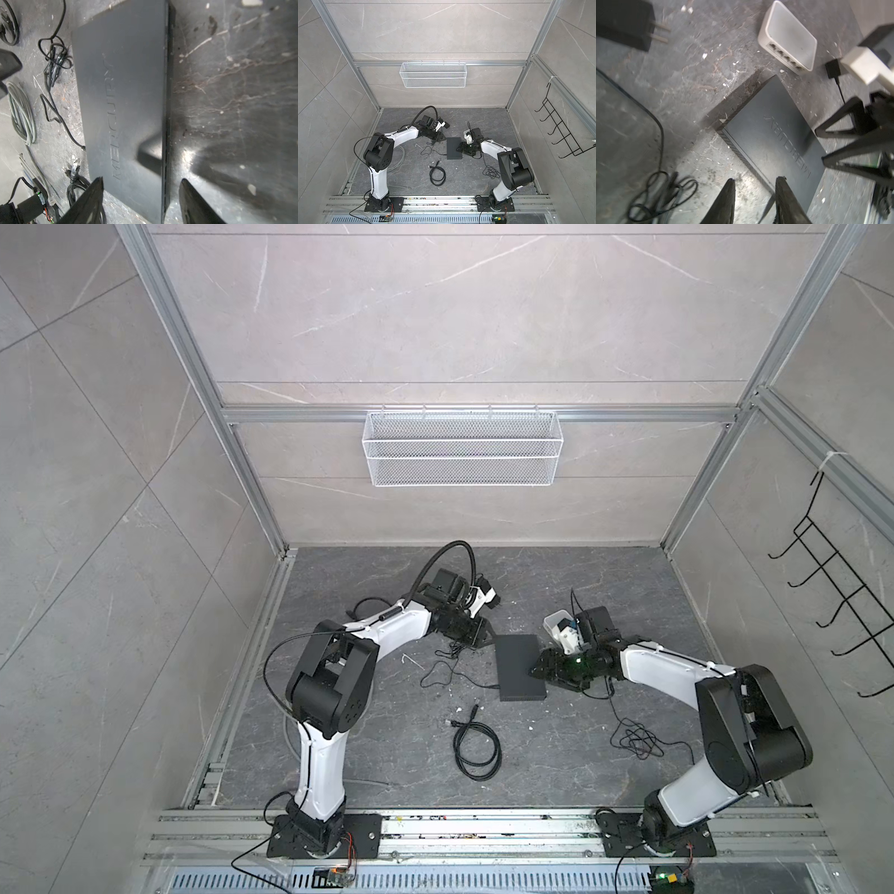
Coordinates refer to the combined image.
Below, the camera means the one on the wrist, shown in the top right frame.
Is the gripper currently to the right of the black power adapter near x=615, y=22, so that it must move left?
Yes.
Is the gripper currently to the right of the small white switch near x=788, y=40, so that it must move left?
No.
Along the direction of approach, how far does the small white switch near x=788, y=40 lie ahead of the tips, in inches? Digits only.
7
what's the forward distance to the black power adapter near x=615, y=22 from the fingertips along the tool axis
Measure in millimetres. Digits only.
58
